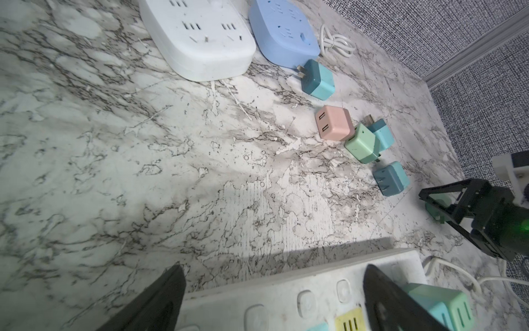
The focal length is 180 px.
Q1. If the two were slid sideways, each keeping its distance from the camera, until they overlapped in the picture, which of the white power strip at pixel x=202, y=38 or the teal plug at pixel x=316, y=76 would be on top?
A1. the white power strip

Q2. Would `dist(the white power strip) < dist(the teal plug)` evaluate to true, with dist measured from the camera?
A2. yes

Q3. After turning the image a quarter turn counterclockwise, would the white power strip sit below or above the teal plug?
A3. below

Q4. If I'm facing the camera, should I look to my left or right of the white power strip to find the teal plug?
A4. left

